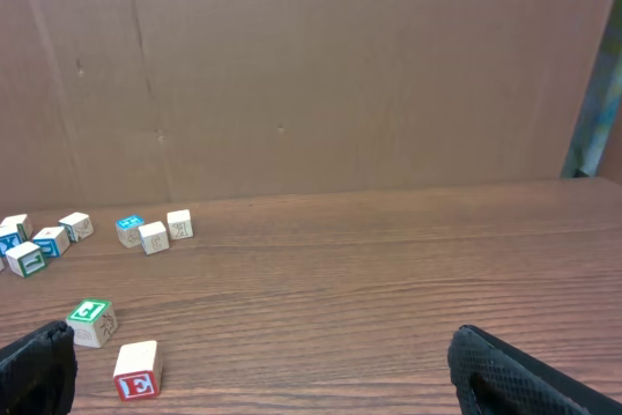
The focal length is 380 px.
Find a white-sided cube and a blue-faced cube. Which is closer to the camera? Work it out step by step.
White-sided cube: pixel (139, 367), depth ~ 28.6 cm
Blue-faced cube: pixel (128, 224), depth ~ 50.3 cm
Comparison: 28.6 < 50.3
Closer: white-sided cube
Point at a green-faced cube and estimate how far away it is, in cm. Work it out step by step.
Pixel: (93, 321)
Edges: (84, 300), (100, 347)
Size in the image = sqrt((100 - 84)**2 + (347 - 300)**2) = 50 px
Real size ~ 4.7 cm
Distance from the camera = focal length * real size / size in the image = 380 * 4.7 / 50 = 35.7 cm
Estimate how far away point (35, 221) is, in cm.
60.8
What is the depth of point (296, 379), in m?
0.304
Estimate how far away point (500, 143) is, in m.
0.596
